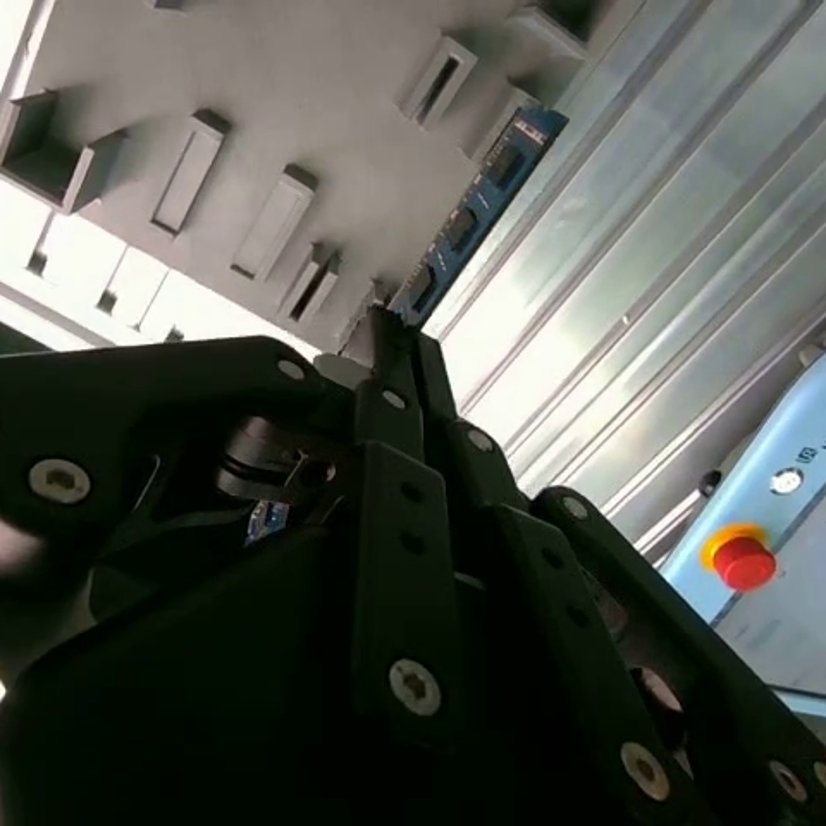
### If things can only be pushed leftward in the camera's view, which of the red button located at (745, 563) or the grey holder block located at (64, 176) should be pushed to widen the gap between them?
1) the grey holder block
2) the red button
1) the grey holder block

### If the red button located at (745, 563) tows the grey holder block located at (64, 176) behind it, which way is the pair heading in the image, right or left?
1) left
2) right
2) right

